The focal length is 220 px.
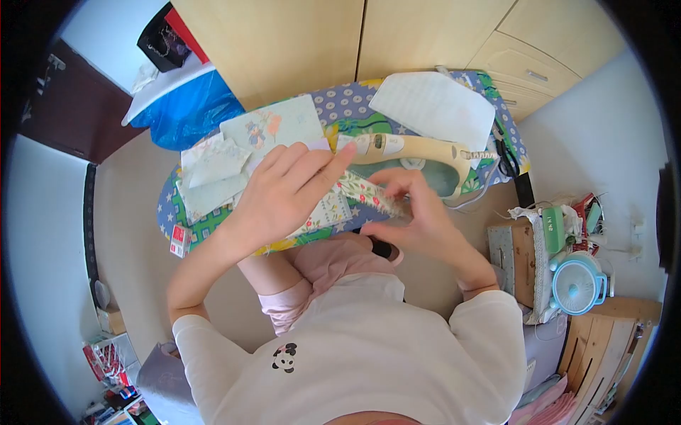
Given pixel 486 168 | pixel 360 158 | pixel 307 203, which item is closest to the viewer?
pixel 307 203

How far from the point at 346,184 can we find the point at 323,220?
0.614 ft

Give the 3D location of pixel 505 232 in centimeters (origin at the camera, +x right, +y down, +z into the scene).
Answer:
(69.8, 6.3, 72.4)

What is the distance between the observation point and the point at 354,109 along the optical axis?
0.40m

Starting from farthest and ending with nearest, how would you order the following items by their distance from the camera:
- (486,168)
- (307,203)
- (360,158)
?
(486,168) → (360,158) → (307,203)

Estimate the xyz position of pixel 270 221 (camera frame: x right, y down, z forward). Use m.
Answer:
(-0.064, 0.003, 0.193)

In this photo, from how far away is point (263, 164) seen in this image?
0.19 meters

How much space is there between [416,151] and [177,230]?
0.45 m

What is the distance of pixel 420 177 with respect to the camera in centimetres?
20.2

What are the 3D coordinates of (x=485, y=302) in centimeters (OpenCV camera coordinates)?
(20.4, 11.9, 24.0)

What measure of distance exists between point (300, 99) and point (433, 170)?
295 millimetres

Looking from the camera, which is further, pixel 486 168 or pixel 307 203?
pixel 486 168

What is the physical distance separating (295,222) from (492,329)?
0.893 ft

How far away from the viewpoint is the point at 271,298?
1.610 feet

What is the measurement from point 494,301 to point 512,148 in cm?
38.5

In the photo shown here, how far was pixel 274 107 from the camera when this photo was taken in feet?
1.30

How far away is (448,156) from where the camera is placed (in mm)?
285

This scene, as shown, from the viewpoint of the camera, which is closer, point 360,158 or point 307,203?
point 307,203

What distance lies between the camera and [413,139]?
0.938 ft

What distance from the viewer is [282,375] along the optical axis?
20.7 cm

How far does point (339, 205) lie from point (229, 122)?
11.43 inches

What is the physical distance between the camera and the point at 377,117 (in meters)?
0.40
